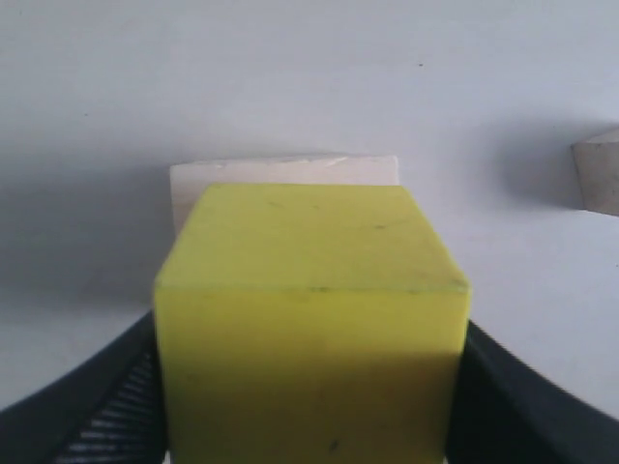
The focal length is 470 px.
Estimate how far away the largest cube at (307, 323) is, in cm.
8.4
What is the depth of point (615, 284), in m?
0.27
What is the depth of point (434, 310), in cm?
8.4
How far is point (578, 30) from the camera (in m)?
0.25
